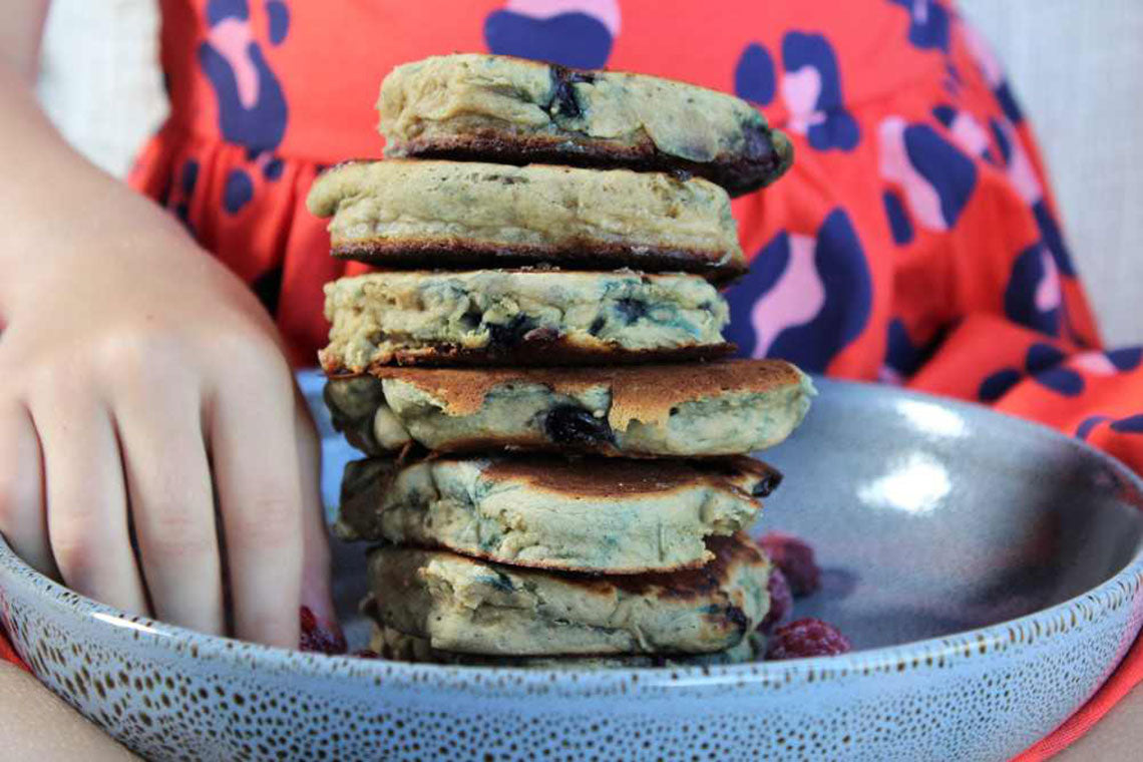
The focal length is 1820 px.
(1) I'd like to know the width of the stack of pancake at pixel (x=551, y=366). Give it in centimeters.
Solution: Best guess: 8.0 cm.
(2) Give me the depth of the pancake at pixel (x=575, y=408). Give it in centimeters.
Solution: Estimated at 30.3 cm.
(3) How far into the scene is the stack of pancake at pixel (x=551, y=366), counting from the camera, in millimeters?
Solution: Approximately 310 mm.
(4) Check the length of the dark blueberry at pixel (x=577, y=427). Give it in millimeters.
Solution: Approximately 12 mm.
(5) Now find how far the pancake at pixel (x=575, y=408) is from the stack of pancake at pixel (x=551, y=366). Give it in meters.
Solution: My estimate is 0.011 m.
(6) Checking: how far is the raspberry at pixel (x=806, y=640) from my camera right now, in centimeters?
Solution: It's roughly 34.0 cm from the lens.
